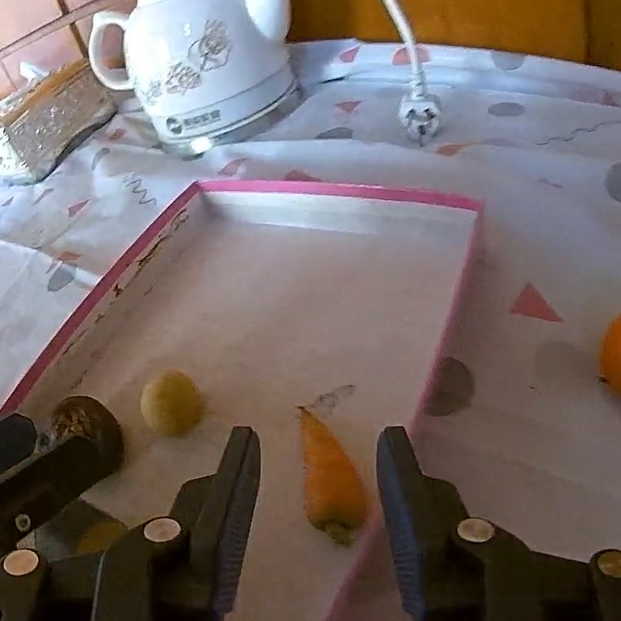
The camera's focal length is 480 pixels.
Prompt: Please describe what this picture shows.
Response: A robotic gripper is positioned over a shallow, pink-edged tray containing a carrot and some round items, on a table with a patterned cloth, with a white kettle and a power plug behind it.

Prompt: What's the minimum gripper opening that fits around the carrot at pixel (332, 481)? (Unit: cm)
Response: roughly 1.9 centimeters

Prompt: which one closer to camera, the white electric kettle at pixel (212, 76) or the carrot at pixel (332, 481)?
Response: the carrot

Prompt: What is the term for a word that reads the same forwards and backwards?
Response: Such a word is called a palindrome.

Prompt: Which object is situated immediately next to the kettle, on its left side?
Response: A shiny, ornate box

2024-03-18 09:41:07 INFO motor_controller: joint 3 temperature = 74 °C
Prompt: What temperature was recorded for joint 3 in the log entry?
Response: 74 °C

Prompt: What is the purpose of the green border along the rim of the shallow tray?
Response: The rim is pink, not green.

